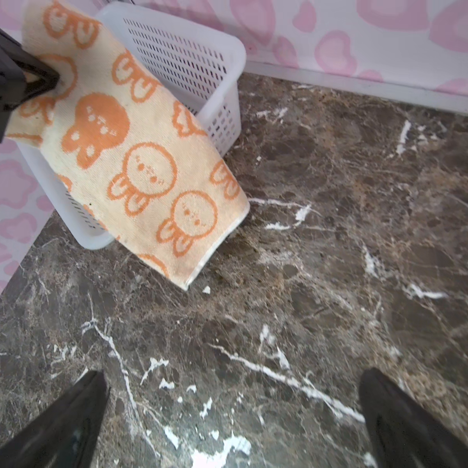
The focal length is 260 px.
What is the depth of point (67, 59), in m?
0.22
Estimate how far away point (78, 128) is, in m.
0.24
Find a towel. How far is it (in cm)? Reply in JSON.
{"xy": [128, 148], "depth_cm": 24.9}
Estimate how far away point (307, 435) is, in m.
0.24
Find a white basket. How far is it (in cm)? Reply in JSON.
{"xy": [195, 57], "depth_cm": 34.4}
